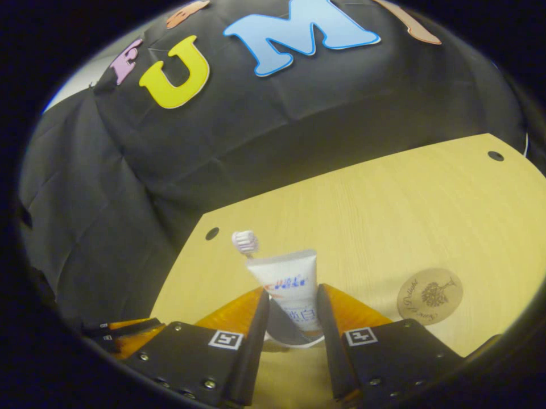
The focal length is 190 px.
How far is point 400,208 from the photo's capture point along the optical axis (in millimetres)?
281

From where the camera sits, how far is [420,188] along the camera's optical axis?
288 mm

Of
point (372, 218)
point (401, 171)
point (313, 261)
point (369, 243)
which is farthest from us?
point (401, 171)

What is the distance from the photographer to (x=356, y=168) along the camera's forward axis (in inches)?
18.58

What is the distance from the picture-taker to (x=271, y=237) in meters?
0.40

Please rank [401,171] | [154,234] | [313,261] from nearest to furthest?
[313,261] < [401,171] < [154,234]

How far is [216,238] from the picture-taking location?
20.66 inches

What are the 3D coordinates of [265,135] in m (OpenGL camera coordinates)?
(-0.024, 0.230, -0.503)

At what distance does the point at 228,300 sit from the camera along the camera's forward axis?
0.30 meters

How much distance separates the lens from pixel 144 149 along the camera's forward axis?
62.5 centimetres

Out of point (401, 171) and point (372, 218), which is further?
point (401, 171)

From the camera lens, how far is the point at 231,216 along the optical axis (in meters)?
0.59

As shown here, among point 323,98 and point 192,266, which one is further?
point 192,266

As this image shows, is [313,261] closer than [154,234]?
Yes

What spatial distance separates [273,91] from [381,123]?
0.31 metres

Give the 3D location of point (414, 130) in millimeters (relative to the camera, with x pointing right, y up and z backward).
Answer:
(393, 247, -363)

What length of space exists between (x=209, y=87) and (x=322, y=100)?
345 mm

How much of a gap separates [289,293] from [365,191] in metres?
0.35

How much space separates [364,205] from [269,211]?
0.849ft

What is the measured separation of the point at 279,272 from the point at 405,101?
54.2 cm

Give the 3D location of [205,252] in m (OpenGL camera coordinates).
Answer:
(-0.196, -0.154, -0.485)

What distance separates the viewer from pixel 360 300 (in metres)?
0.19

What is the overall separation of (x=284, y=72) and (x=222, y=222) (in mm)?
550
